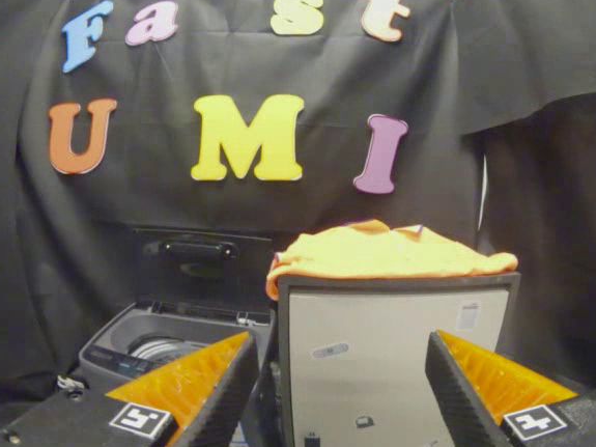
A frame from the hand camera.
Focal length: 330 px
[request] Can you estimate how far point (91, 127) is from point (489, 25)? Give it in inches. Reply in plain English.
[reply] Point (91, 127) lies at a distance from point (489, 25) of about 57.5 inches.
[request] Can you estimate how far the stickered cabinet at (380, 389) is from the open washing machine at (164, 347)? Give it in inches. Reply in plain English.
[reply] The stickered cabinet at (380, 389) lies at a distance from the open washing machine at (164, 347) of about 20.4 inches.
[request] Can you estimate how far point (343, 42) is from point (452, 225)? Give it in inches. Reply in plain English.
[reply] Point (343, 42) lies at a distance from point (452, 225) of about 32.4 inches.
